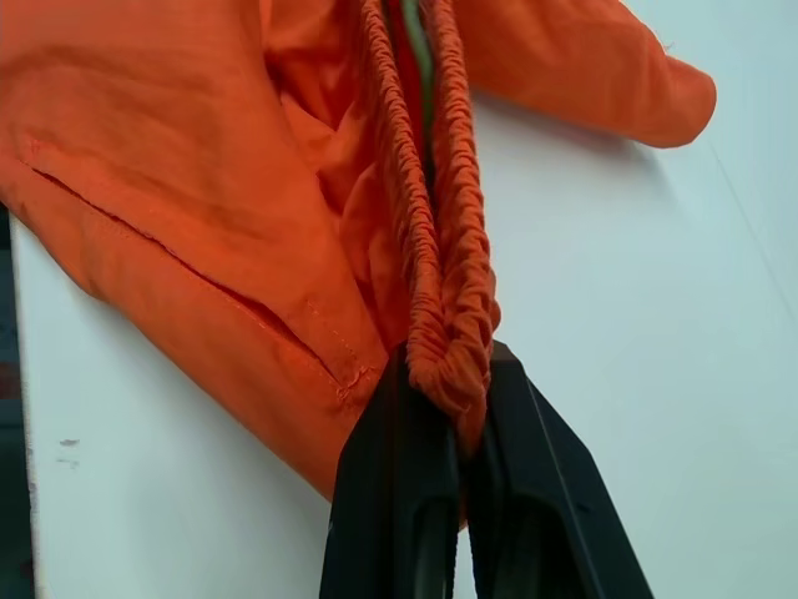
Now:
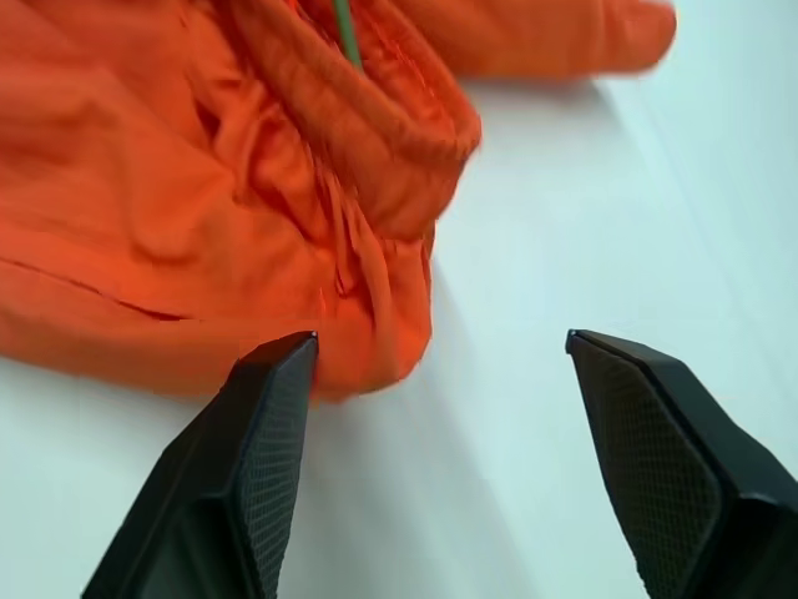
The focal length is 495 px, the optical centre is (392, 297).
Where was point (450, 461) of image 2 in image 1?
hidden
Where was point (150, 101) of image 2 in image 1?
[290, 104]
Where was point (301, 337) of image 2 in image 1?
on the gripper
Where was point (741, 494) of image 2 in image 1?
on the gripper
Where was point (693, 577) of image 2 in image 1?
on the gripper
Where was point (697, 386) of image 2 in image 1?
on the gripper
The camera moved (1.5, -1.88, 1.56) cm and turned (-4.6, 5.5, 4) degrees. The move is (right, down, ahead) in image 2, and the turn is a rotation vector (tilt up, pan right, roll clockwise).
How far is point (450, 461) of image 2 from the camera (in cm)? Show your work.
Same point in image 1: hidden, so can't triangulate
Depth: about 19.4 cm
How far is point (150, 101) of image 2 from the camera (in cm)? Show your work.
Same point in image 1: (290, 104)
Lens distortion: small
Corrected for the turn = (290, 104) rotated by (4.6, -5.5, -4) degrees = (219, 61)
Parallax in x = 219 - 150 = 69 px
Pixels from centre = 219 - 392 = -173 px
Depth = (focal length * move right - pixels from centre * move ahead) / parallax = (495 * 1.5 - (-173) * 1.56) / 69 = (742.5 - (-269.88)) / 69 = 1012.38 / 69 = 14.7 cm
